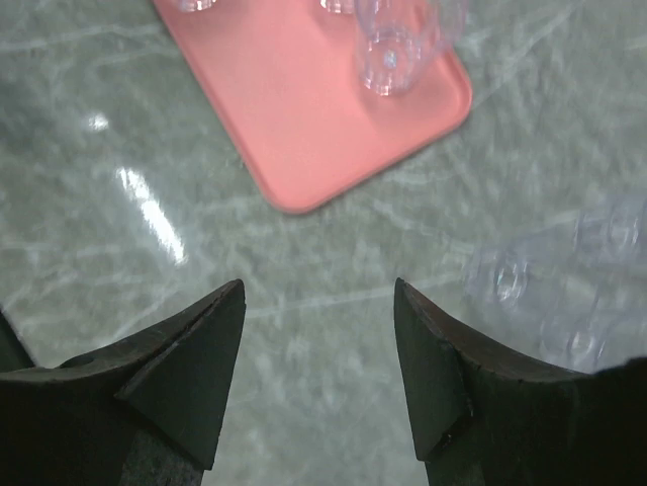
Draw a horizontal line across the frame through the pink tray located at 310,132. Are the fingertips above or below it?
Below.
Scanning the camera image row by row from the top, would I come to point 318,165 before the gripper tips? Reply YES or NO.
YES.
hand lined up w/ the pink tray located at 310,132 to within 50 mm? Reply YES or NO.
NO.
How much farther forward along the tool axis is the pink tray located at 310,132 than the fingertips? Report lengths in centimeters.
23.6
